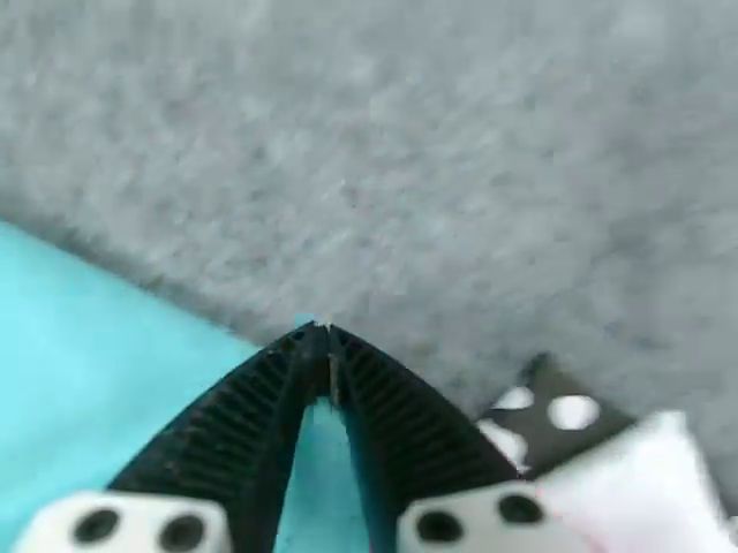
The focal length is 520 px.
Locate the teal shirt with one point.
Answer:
(104, 369)

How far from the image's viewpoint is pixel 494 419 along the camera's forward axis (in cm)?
14.6

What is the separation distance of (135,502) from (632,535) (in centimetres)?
12.6

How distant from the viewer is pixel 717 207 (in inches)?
5.81

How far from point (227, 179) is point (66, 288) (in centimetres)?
4.4

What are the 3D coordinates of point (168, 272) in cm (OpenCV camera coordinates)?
(-4.7, 0.1, 12.9)

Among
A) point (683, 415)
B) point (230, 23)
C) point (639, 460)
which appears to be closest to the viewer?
point (230, 23)

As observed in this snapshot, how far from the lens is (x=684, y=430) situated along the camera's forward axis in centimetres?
16.3

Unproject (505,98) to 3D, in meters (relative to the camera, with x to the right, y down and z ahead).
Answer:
(0.036, -0.043, 0.132)

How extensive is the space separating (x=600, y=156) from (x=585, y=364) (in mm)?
59

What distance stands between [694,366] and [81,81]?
0.599 feet

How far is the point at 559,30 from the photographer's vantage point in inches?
5.11

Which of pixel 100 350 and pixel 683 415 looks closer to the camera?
pixel 100 350

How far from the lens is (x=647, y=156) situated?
0.462ft

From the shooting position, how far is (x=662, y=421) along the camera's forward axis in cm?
14.3

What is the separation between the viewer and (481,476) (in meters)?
0.09

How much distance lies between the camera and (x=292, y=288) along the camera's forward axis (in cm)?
13.4

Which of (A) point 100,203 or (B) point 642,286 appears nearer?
(A) point 100,203
